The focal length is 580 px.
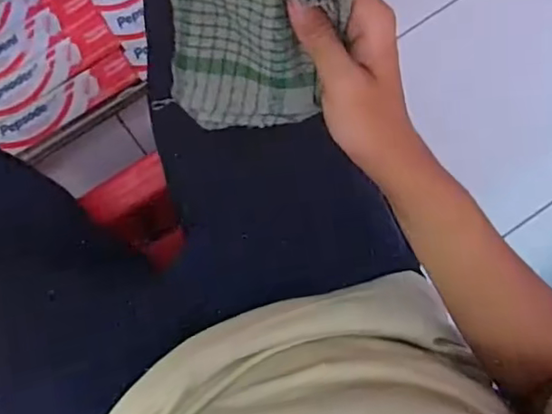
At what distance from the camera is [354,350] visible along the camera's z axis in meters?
0.42

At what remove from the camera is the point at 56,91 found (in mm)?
807

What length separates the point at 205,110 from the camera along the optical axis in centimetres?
36.8

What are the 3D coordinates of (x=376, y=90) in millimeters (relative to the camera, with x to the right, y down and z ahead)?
(56, -64, 310)

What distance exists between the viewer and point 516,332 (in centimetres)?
38.6

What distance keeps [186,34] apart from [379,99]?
12.2 cm

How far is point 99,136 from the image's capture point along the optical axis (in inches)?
37.00

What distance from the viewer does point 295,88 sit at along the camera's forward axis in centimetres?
35.4

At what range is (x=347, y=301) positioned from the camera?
1.449 ft

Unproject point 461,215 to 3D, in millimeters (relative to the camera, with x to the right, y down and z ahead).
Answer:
(117, 5, 352)

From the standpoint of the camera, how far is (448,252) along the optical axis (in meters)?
0.37

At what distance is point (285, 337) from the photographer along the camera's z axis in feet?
1.42

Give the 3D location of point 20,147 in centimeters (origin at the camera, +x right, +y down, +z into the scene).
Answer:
(-33.3, -8.3, 81.7)

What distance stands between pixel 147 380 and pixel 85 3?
556mm
